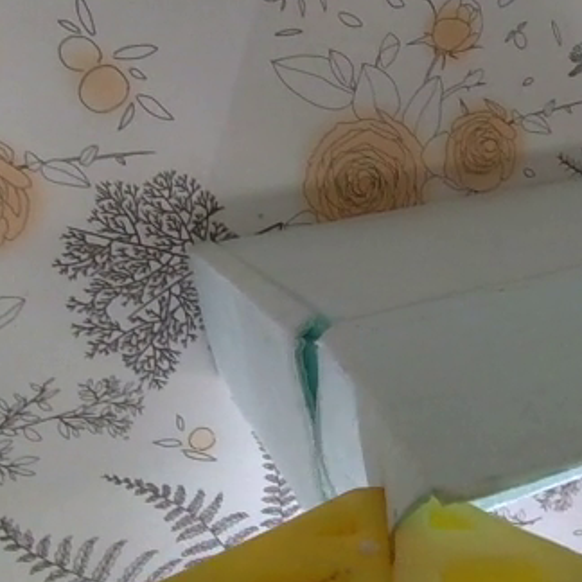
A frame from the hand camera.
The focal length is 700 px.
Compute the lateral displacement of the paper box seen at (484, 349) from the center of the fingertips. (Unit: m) right by 0.014
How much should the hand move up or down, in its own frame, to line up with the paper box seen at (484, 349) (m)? up by 0.014
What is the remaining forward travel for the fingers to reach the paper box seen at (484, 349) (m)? 0.021
